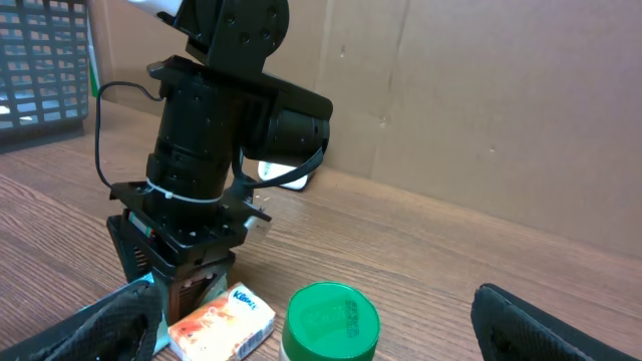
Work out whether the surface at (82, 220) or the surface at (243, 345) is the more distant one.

The surface at (82, 220).

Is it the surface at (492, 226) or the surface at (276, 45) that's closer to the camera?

The surface at (276, 45).

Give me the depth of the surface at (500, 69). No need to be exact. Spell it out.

Fifty centimetres.

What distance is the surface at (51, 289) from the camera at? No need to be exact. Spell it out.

Thirty-one centimetres.

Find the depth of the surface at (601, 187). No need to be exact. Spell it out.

Fifty centimetres.

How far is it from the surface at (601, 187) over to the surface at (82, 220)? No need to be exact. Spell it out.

Seventy-four centimetres.

